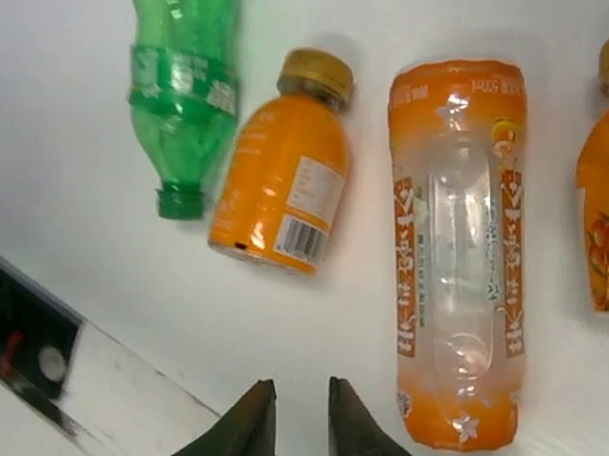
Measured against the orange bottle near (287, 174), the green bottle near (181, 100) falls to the left in the image.
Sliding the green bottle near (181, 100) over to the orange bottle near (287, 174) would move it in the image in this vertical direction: down.
